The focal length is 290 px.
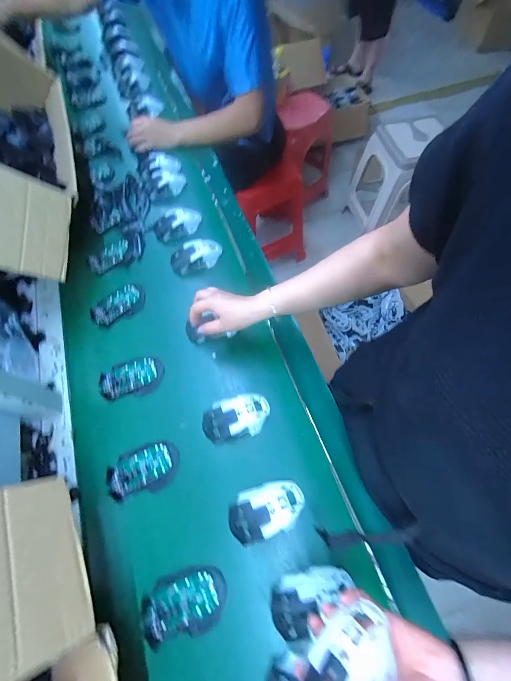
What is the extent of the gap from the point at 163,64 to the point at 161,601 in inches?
60.03

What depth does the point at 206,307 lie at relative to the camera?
0.478 metres

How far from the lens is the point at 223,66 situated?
777 mm

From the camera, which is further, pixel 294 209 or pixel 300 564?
pixel 294 209

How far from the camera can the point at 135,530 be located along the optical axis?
17.58 inches

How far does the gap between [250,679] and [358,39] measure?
10.173 ft

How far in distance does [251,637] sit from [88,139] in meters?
1.193

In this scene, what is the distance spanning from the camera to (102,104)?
3.399ft

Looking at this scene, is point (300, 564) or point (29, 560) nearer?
point (29, 560)

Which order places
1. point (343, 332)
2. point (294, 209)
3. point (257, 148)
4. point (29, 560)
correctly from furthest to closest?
point (294, 209) → point (343, 332) → point (257, 148) → point (29, 560)

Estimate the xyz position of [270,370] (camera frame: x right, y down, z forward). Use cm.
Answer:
(3.1, 6.2, 60.0)

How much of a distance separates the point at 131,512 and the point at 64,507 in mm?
113

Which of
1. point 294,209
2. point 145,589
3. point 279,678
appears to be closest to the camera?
point 279,678

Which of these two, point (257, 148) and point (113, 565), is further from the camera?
point (257, 148)

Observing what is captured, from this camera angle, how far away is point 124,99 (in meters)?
1.018

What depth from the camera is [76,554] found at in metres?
0.353

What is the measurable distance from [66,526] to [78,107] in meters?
1.182

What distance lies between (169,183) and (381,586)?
918mm

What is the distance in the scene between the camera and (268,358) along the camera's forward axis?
0.596m

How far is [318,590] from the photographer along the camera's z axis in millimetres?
388

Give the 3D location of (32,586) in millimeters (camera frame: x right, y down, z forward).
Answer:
(-238, 262, 313)

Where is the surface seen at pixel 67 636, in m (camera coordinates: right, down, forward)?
(-0.190, 0.299, 0.296)

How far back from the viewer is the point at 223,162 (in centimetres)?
100.5
